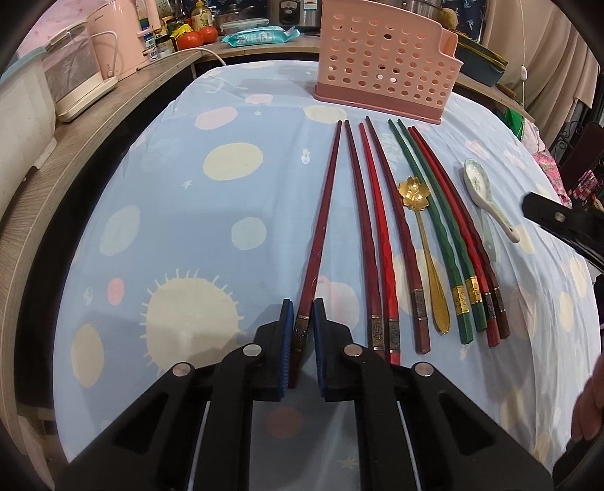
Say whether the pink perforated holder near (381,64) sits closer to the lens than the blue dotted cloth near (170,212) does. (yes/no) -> No
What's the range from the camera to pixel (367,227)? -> 15.3cm
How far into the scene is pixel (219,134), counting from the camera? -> 20.3cm
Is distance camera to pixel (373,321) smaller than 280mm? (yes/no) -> Yes
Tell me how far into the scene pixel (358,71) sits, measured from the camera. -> 21.3cm
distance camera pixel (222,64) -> 40.2cm
